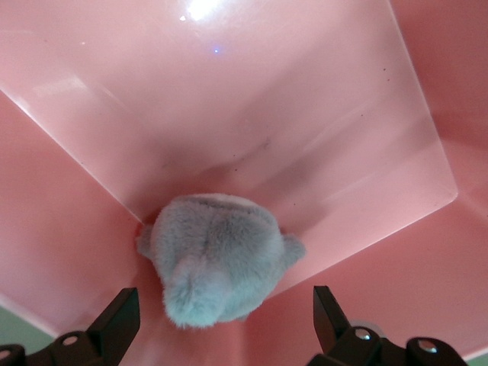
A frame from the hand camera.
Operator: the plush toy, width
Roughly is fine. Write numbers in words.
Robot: eight centimetres
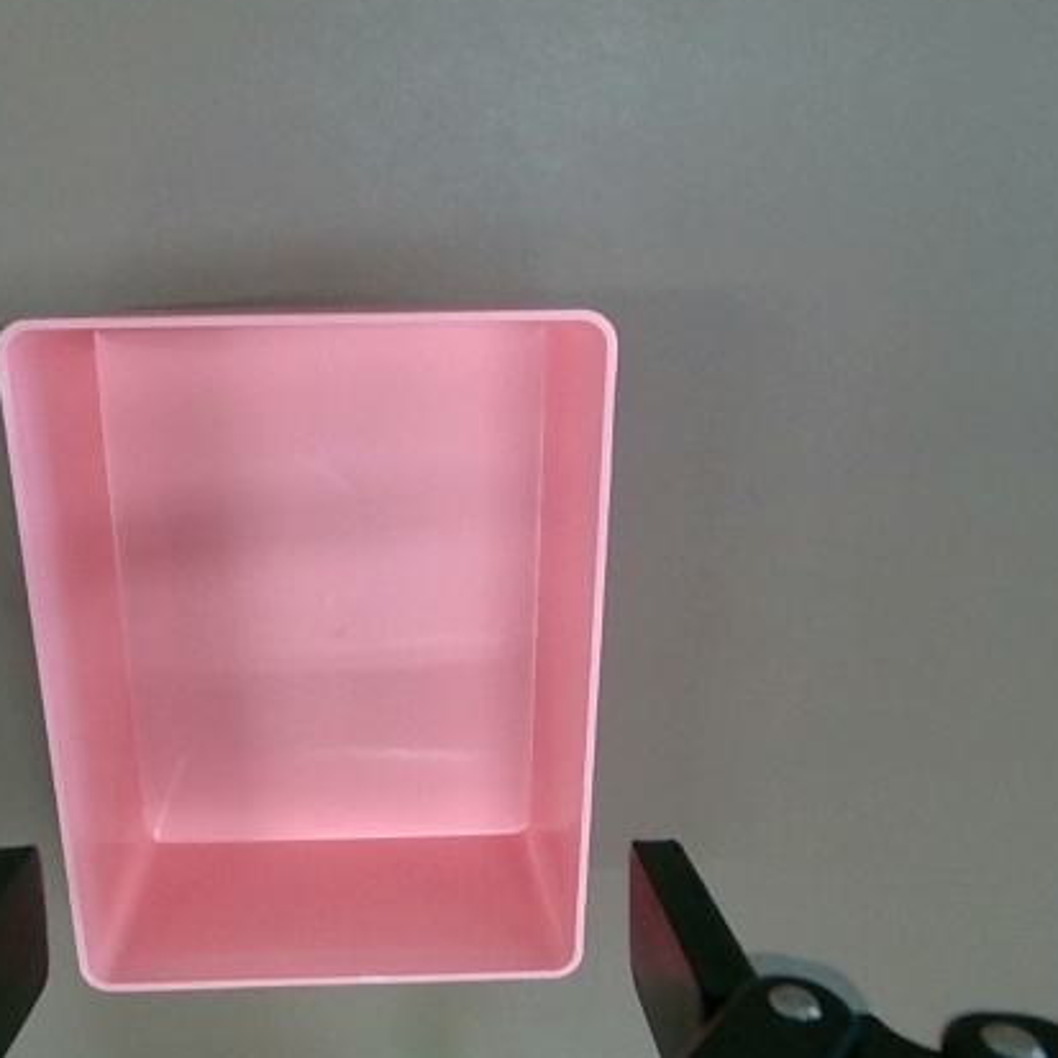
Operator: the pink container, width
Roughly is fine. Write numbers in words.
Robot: twenty-four centimetres
